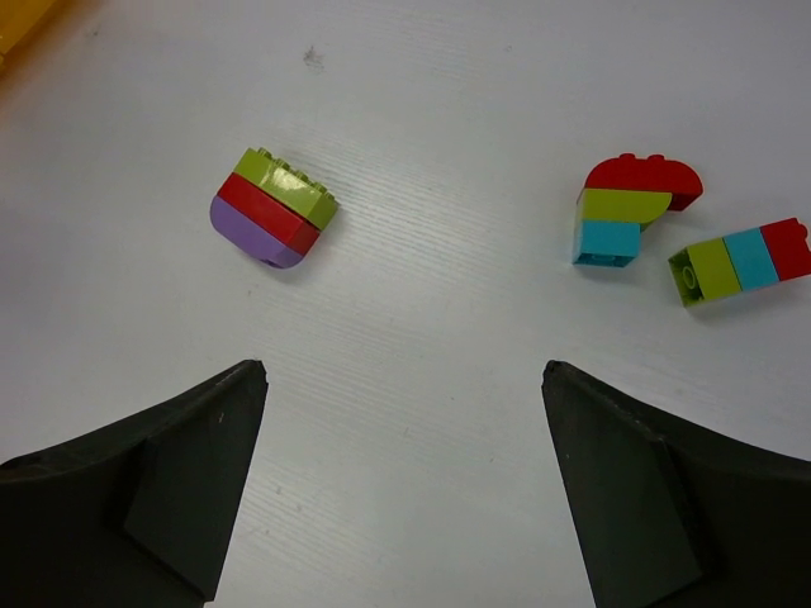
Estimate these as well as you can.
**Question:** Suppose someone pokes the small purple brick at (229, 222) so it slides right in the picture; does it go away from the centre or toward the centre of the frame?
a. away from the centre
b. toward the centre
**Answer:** b. toward the centre

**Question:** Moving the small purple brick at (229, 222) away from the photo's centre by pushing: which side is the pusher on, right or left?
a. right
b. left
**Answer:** a. right

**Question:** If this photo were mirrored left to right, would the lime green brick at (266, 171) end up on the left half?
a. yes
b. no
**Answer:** b. no

